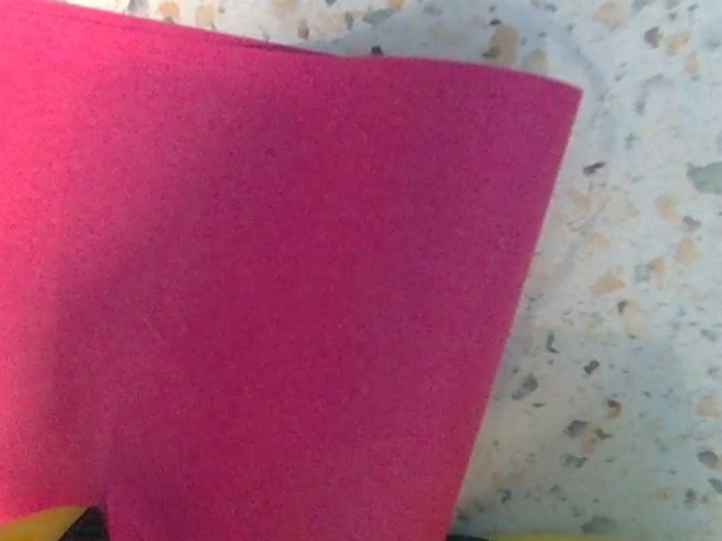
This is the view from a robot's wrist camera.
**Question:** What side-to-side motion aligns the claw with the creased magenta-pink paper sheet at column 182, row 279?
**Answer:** left: 0.014 meters

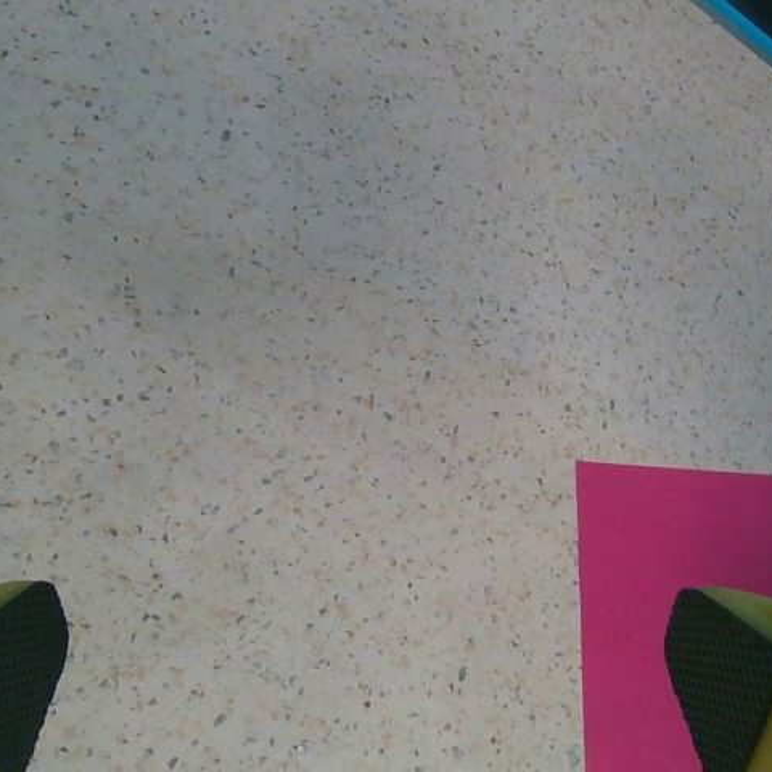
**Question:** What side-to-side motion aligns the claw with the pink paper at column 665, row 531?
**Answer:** right: 0.142 meters

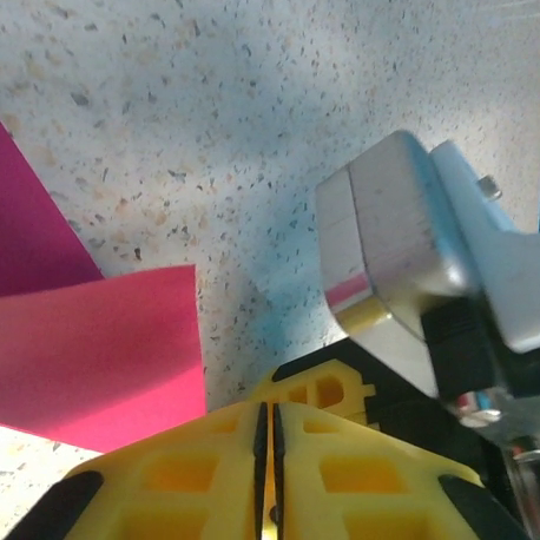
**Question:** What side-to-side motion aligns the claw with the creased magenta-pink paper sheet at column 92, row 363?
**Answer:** left: 0.043 meters

